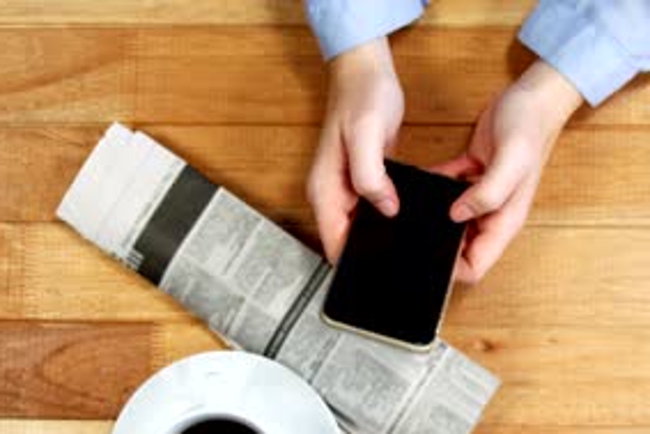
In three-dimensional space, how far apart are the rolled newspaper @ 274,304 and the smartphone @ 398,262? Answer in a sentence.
The Euclidean distance from the rolled newspaper @ 274,304 to the smartphone @ 398,262 measures 10.6 cm.

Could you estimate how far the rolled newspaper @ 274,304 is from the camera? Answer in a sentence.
The distance from the camera to the rolled newspaper @ 274,304 is 109.0 cm.

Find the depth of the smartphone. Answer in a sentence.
The smartphone appears at a camera distance of 102.8 cm.

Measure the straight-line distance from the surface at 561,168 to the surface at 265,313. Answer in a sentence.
A string stretched from the surface at 561,168 to the surface at 265,313 would measure 21.4 cm.

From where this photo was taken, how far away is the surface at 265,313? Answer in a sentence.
From where the picture was taken, the surface at 265,313 is about 108.9 cm away.

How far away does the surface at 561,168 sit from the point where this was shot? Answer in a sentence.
The surface at 561,168 sits 111.1 cm from the camera.

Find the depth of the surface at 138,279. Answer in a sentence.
The camera is separated from the surface at 138,279 by 109.9 cm.

